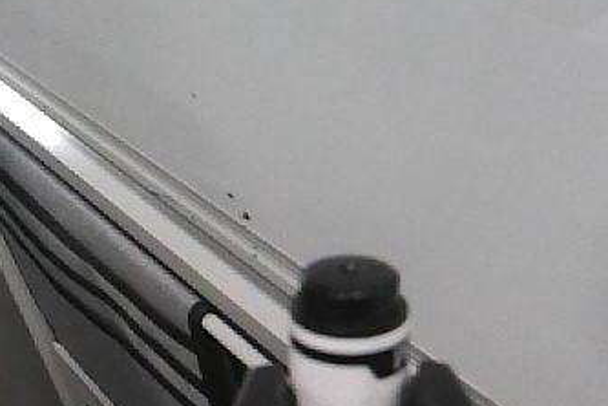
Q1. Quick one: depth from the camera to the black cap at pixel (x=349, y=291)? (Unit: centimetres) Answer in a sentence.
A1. The range from the camera to the black cap at pixel (x=349, y=291) is 10.5 centimetres.

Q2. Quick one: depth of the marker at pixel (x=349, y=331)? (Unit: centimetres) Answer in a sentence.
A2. The range from the camera to the marker at pixel (x=349, y=331) is 10.4 centimetres.

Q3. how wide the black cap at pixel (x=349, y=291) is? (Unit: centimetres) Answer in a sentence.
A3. To fit around the black cap at pixel (x=349, y=291), the fingers should spread 1.3 centimetres.

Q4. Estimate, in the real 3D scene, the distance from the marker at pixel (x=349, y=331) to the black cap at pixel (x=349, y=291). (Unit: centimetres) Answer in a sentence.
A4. distance from the marker at pixel (x=349, y=331) to the black cap at pixel (x=349, y=291) is roughly 0.5 centimetres

